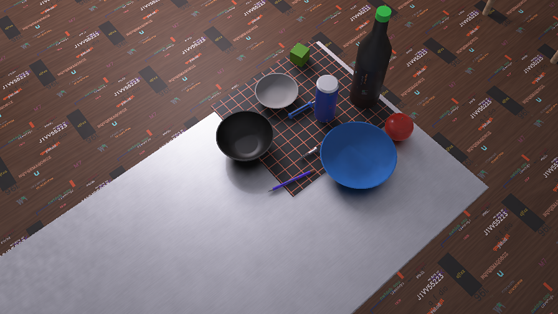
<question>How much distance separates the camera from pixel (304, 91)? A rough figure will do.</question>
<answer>Close to 49 inches.</answer>
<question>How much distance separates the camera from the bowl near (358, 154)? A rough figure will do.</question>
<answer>Close to 45 inches.</answer>
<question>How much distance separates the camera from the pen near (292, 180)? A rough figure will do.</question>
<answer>Close to 44 inches.</answer>
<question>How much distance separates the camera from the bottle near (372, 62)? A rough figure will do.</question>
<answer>Close to 42 inches.</answer>
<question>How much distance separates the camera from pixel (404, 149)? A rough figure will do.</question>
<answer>Close to 46 inches.</answer>
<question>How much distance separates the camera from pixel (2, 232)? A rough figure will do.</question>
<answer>Close to 71 inches.</answer>
